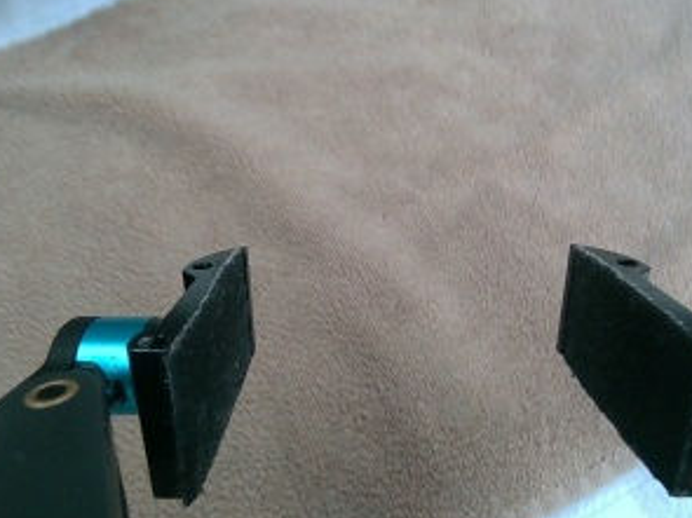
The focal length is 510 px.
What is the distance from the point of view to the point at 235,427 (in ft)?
0.561

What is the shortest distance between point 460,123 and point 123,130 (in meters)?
0.167

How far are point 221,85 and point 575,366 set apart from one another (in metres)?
0.229

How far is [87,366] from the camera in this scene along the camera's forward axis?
0.238 feet

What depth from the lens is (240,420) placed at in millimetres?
172

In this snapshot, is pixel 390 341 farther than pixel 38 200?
No

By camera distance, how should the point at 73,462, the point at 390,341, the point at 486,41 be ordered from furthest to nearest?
the point at 486,41, the point at 390,341, the point at 73,462

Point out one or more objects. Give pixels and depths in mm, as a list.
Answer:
- towel (385, 132): 233 mm

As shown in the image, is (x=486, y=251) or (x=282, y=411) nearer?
(x=282, y=411)

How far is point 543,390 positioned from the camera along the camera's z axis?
0.539 ft

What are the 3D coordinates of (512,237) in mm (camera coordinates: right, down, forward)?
(64, -8, 196)

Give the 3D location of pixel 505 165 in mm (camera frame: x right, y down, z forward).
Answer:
(67, -40, 214)

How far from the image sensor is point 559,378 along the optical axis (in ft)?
0.544

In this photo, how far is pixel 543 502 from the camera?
147 mm

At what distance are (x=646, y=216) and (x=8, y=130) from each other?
0.309 m

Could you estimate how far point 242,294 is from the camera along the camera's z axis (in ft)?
0.353

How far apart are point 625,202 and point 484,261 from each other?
61 mm

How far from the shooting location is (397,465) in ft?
0.520
